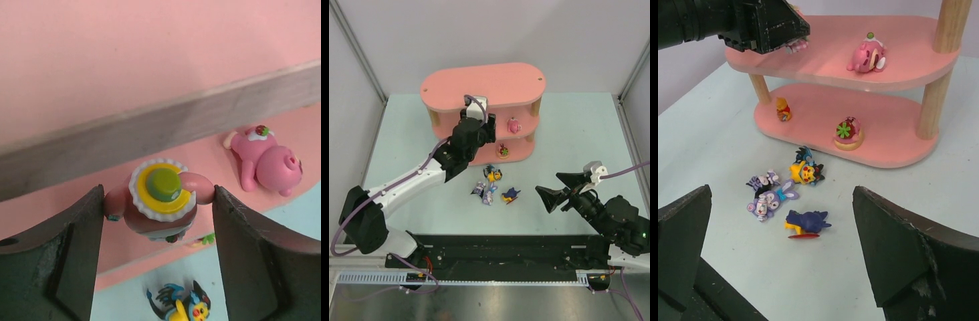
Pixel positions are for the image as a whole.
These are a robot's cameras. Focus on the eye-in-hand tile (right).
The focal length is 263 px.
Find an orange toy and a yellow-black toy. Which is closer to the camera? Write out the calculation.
Orange toy: at (781, 110), depth ≈ 55.4 cm
Yellow-black toy: at (807, 171), depth ≈ 46.1 cm
Comparison: 46.1 < 55.4
Answer: yellow-black toy
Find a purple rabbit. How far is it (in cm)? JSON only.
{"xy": [770, 200], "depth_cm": 45.2}
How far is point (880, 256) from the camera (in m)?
0.106
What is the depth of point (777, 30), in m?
0.301
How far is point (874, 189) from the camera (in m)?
0.449
